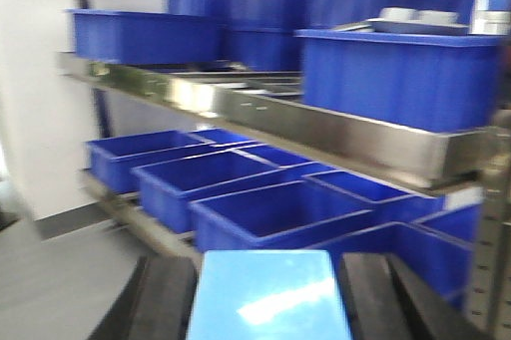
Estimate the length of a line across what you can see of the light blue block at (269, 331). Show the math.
Real size ≈ 3.0 cm
Opposite edges: (188, 331), (350, 331)
Size in the image = 350 - 188 = 162 px
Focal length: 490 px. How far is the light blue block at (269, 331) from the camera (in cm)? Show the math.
Depth = focal length × real size / size in the image = 490 × 3.0 / 162 = 9.1 cm
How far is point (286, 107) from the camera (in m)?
0.951
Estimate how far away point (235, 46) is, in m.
1.887
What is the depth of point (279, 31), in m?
1.685
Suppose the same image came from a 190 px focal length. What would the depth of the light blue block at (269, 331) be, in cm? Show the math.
Depth = focal length × real size / size in the image = 190 × 3.0 / 162 = 3.5 cm
